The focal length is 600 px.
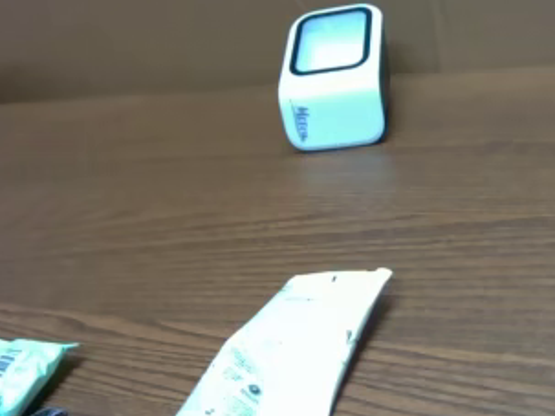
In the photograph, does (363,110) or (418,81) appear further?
(418,81)

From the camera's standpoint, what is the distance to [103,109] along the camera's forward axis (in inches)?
31.50

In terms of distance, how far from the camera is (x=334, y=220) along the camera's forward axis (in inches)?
17.39

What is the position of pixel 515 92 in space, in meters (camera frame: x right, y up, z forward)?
(0.224, 0.109, 0.536)

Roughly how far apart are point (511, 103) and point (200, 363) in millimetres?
359

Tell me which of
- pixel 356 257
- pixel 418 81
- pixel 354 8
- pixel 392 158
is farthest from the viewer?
pixel 418 81

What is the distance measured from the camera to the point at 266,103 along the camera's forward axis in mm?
669

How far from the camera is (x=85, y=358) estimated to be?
393 millimetres

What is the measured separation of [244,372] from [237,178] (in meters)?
0.267

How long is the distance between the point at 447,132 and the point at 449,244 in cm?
15.9

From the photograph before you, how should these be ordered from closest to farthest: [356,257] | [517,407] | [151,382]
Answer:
[517,407] → [151,382] → [356,257]

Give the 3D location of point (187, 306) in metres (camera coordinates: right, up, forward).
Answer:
(-0.058, -0.066, 0.407)

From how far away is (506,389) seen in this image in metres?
0.278

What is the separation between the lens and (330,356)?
30.6 centimetres

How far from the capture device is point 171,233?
492 millimetres

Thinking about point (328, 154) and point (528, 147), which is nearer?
point (528, 147)

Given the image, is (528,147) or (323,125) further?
(323,125)

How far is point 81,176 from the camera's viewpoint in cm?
63.6

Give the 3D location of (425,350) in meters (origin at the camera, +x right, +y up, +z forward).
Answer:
(0.081, -0.078, 0.314)

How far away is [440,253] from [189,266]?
18.3 centimetres

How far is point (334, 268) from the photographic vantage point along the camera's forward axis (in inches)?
15.57

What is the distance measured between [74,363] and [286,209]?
0.184 m

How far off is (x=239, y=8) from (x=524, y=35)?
0.315m
